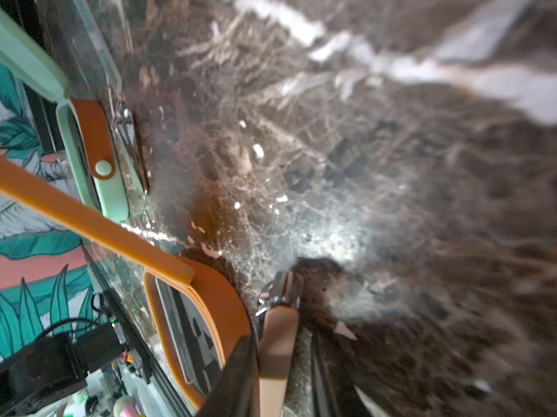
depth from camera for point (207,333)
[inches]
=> ~5 inches
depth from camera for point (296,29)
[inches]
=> ~3 inches
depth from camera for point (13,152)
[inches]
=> ~19 inches
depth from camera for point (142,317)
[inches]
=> ~13 inches
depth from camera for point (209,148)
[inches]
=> ~4 inches
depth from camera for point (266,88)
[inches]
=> ~3 inches
